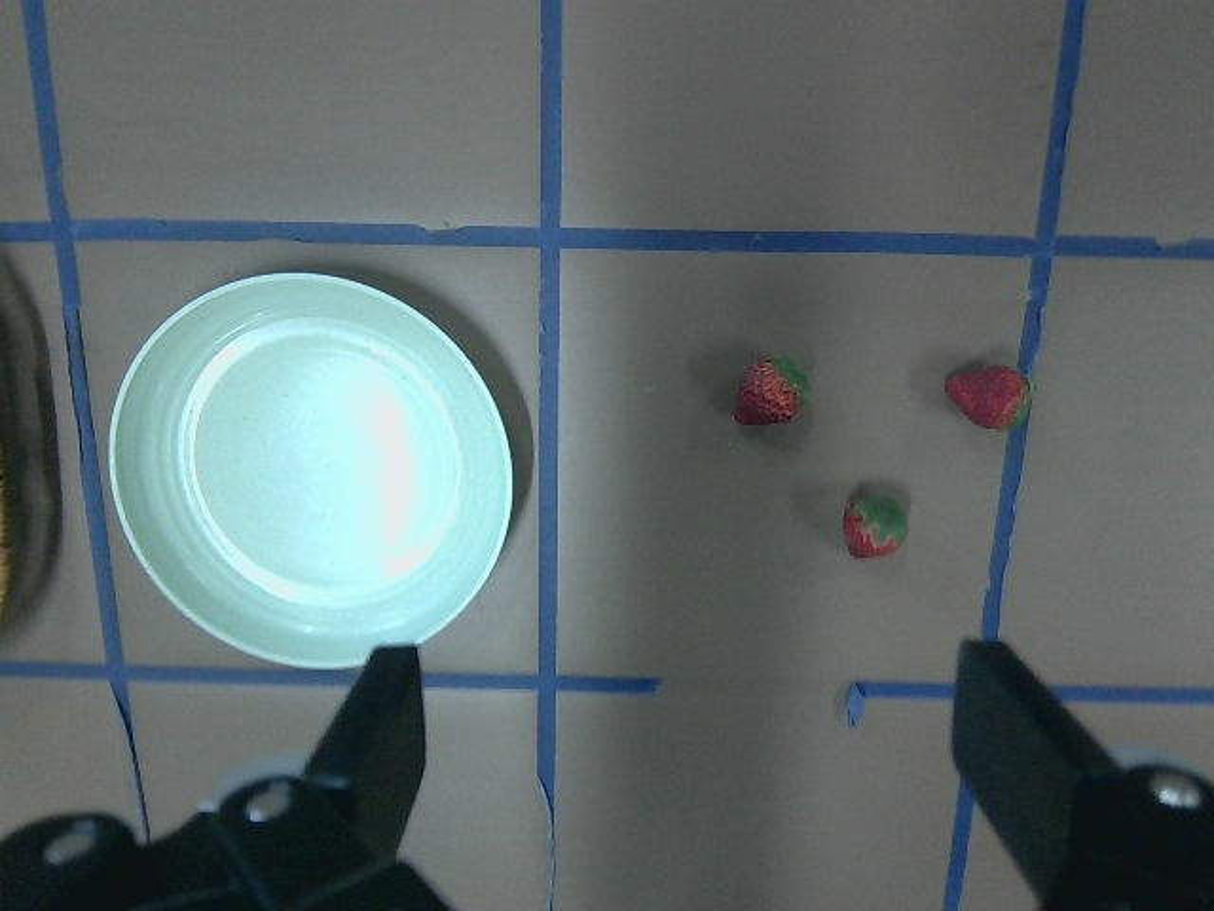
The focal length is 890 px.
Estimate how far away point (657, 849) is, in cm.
51.7
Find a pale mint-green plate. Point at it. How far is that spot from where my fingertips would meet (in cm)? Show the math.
Where the fingertips would meet: pixel (686, 667), depth ≈ 15.9 cm
Pale mint-green plate: pixel (310, 454), depth ≈ 45.4 cm
Forward = object depth − fingertip depth = 45.4 − 15.9 = 29.5 cm
Right of the fingertips ≈ -17.1 cm
Down from the fingertips ≈ -3.7 cm
Distance = √(forward² + right² + down²) = √(29.5² + (-17.1)² + (-3.7)²) = 34.3 cm
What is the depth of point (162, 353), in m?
0.430
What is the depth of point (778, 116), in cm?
41.4
